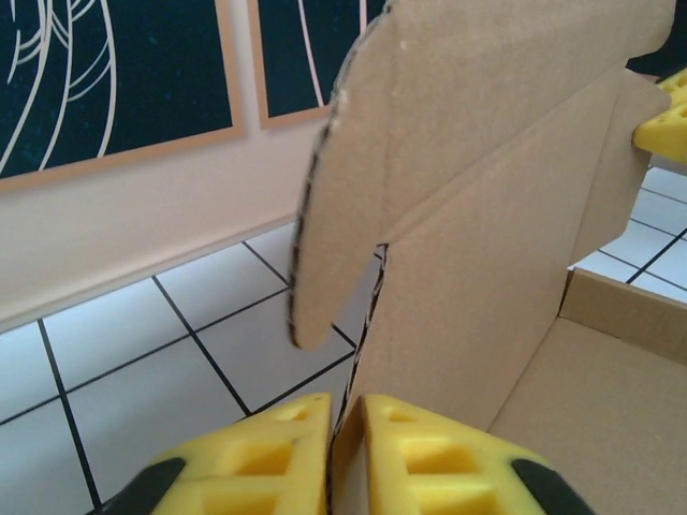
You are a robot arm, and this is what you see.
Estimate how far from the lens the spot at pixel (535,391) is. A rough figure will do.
296 millimetres

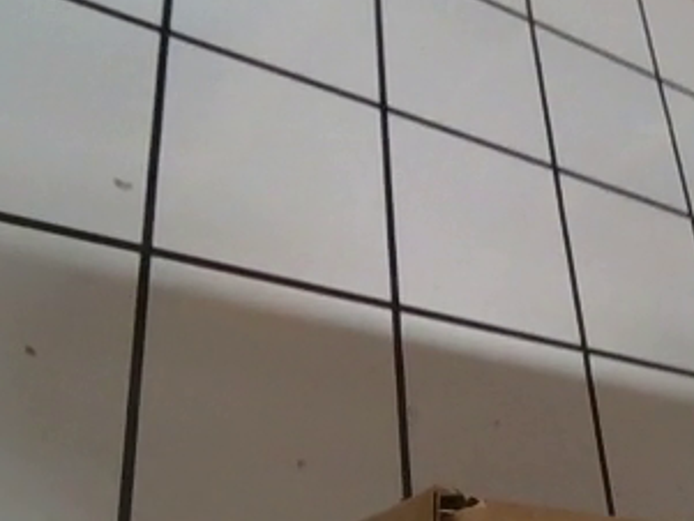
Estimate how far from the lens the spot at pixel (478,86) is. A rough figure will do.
452 millimetres

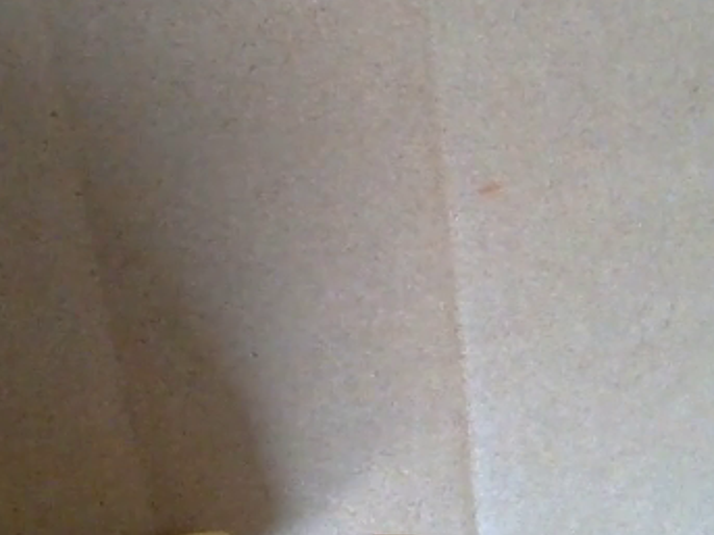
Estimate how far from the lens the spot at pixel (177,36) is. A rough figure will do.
85 millimetres

